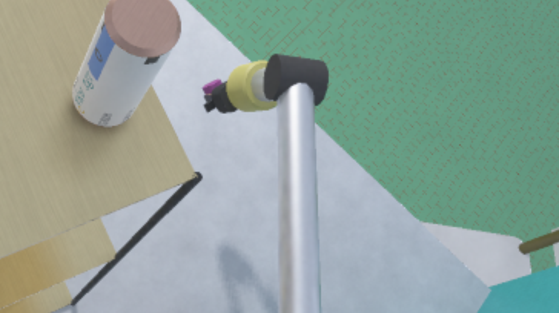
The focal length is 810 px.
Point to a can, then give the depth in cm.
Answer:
(125,56), 52.5 cm

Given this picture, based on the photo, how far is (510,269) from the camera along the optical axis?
81.94 inches

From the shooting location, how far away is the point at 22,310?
1117 mm

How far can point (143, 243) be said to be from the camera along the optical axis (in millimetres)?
1226

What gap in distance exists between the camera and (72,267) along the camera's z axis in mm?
877

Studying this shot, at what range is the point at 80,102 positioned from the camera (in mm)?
613

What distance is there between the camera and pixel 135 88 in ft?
1.87
